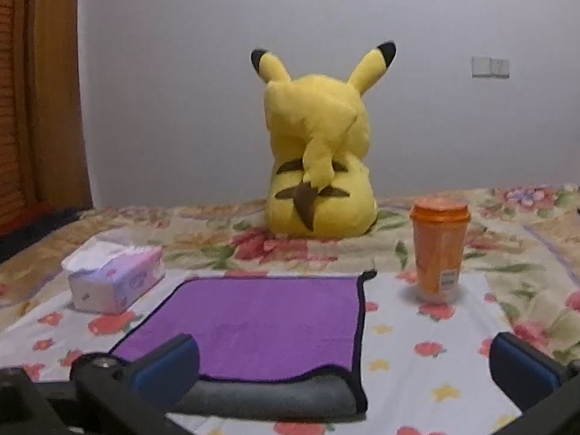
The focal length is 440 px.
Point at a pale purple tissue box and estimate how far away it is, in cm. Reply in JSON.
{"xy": [112, 288], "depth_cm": 54.8}
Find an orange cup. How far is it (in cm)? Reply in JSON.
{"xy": [438, 218], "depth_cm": 54.7}
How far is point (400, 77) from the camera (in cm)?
178.3
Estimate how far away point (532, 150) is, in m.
1.83
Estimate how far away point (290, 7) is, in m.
1.72
